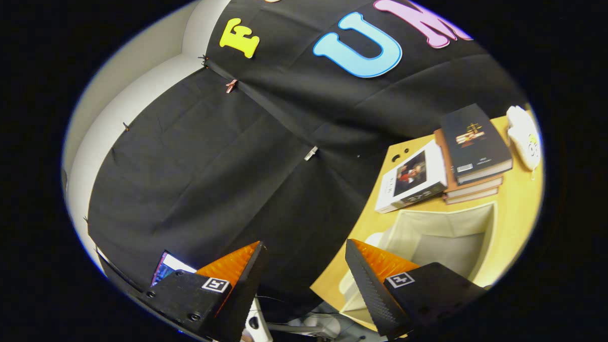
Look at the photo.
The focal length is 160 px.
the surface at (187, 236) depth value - 59.5 cm
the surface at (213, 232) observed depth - 65.6 cm
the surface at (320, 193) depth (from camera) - 92.5 cm
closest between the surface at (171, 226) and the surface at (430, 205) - the surface at (430, 205)
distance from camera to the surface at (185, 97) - 75.7 cm
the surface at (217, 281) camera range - 6.3 cm
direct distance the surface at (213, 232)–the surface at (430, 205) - 88.0 cm
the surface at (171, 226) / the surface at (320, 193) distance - 84.3 cm
